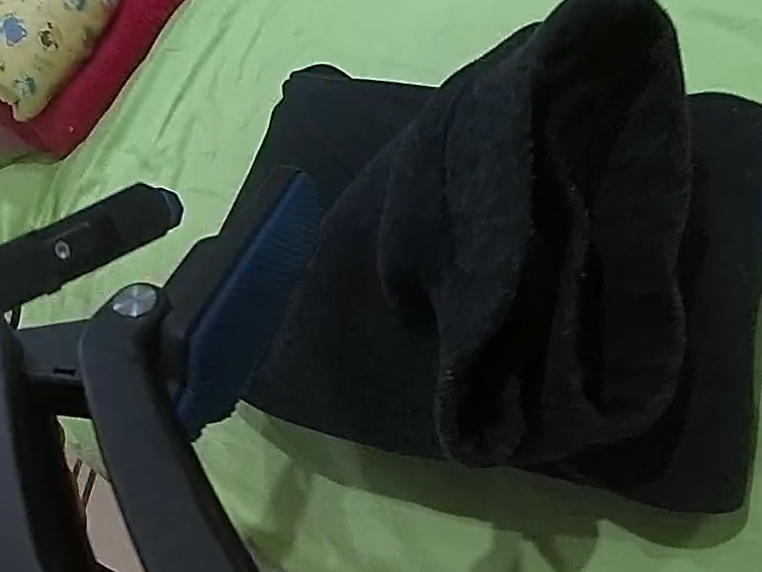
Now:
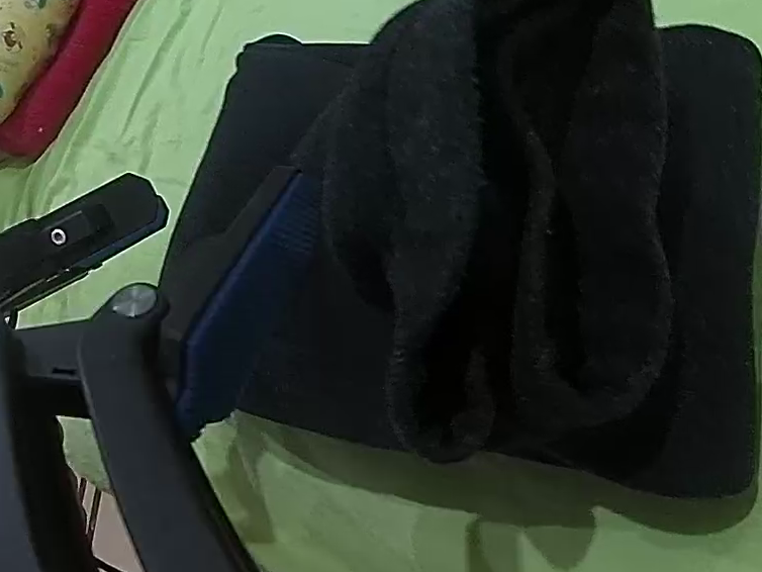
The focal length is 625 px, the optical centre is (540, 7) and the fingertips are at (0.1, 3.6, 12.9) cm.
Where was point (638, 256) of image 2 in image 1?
[658, 299]
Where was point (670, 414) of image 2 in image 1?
[675, 438]
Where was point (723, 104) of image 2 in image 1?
[741, 169]
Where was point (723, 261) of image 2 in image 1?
[731, 307]
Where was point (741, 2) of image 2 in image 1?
out of view
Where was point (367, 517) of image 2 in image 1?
[378, 521]
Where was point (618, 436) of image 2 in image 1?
[625, 455]
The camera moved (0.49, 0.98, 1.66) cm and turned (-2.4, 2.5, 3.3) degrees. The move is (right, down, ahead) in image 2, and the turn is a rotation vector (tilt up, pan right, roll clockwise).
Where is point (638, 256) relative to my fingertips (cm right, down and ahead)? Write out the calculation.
Match in image 1: (658, 299)
Lens distortion: too large to triangulate
Depth ≈ 10.6 cm
Right of the camera ≈ 1.8 cm
Down from the camera ≈ 4.5 cm
From the fingertips = (right, down, depth) − fingertips = (1.8, 4.5, 10.6) − (0.1, 3.6, 12.9) = (1.7, 0.9, -2.3) cm
Would the fingertips close on that exact spot? yes
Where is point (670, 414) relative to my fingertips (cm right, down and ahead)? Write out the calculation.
Match in image 1: (675, 438)
Lens distortion: too large to triangulate
Depth ≈ 11.2 cm
Right of the camera ≈ 2.8 cm
Down from the camera ≈ 8.8 cm
From the fingertips = (right, down, depth) − fingertips = (2.8, 8.8, 11.2) − (0.1, 3.6, 12.9) = (2.7, 5.2, -1.7) cm
Would the fingertips close on that exact spot? no
